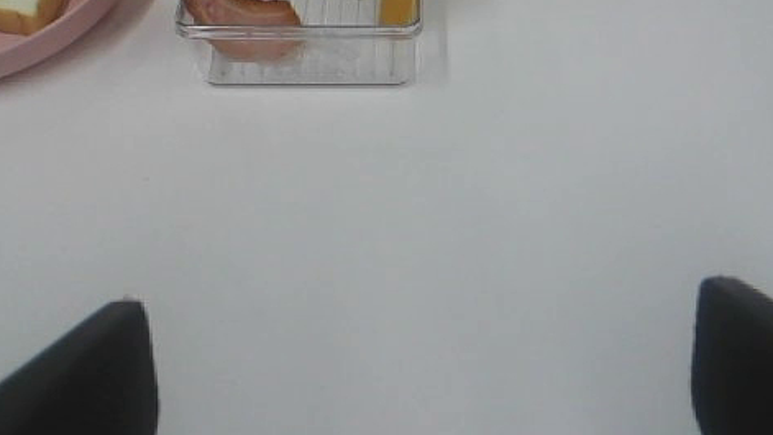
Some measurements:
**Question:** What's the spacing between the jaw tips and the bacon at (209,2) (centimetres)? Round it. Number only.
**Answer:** 36

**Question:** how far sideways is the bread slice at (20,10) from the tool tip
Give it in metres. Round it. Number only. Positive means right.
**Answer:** -0.22

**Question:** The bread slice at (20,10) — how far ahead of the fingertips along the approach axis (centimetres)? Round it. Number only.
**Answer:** 38

